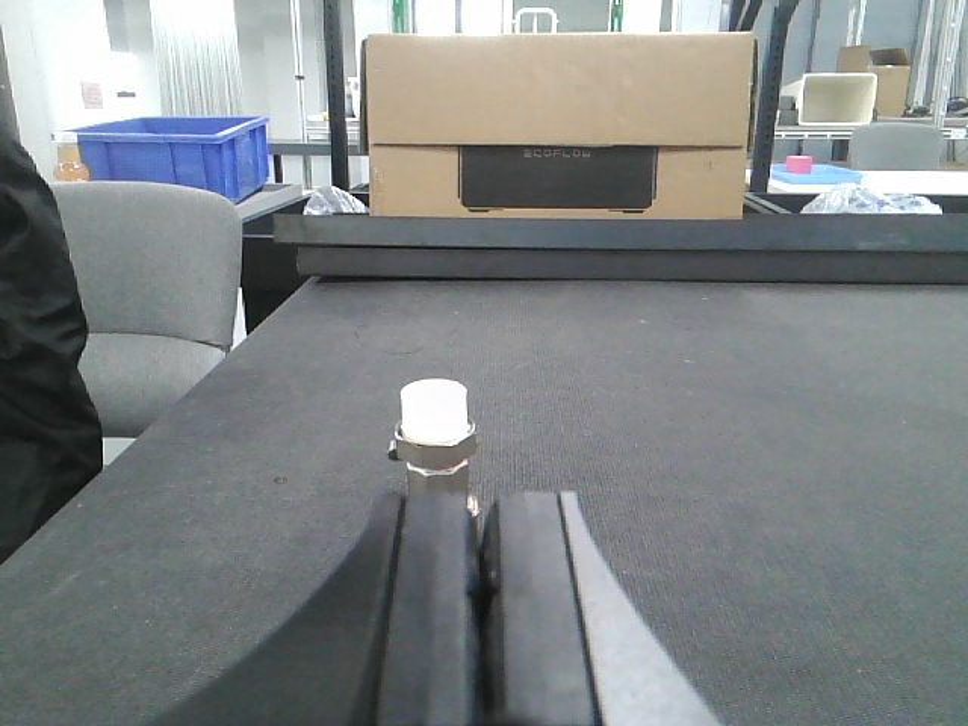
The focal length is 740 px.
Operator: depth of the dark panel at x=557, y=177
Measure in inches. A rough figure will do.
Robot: around 35in
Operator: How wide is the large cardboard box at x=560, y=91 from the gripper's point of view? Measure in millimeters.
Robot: around 206mm
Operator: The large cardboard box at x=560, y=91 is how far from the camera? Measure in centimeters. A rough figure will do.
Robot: around 85cm
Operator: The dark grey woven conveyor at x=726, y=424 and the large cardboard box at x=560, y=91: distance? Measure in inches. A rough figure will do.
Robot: around 18in
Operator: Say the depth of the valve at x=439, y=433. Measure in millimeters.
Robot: around 356mm
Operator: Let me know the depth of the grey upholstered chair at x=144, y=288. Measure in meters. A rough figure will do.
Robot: around 1.12m
